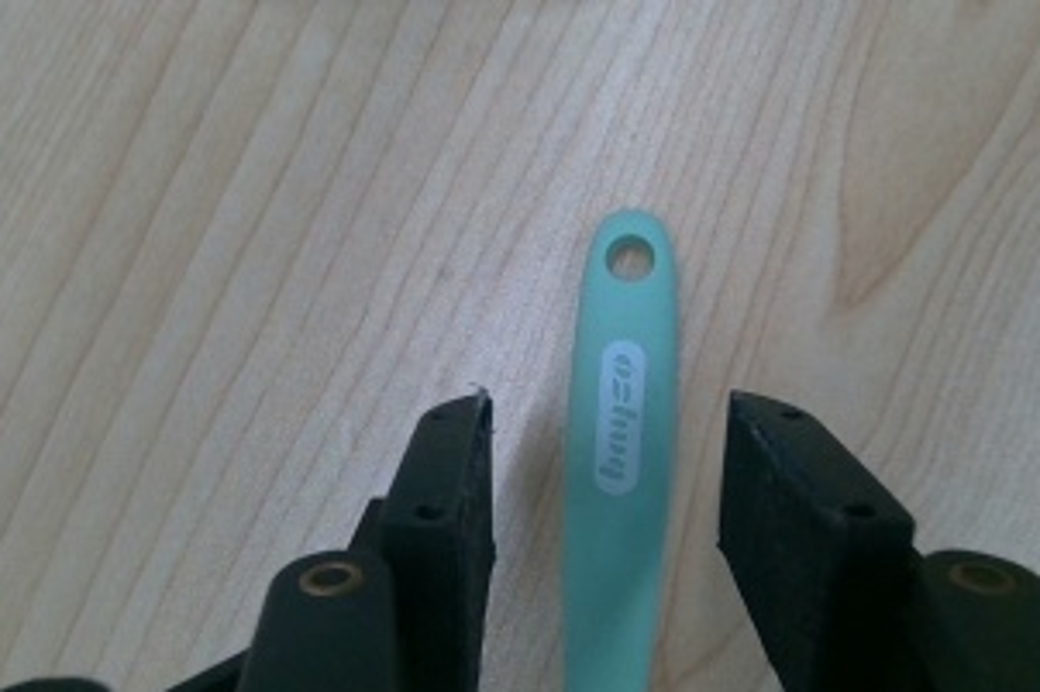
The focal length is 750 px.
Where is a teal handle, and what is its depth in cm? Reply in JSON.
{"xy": [625, 356], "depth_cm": 12.1}
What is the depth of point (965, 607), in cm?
6.5
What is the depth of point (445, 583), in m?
0.074
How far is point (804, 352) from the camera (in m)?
0.126
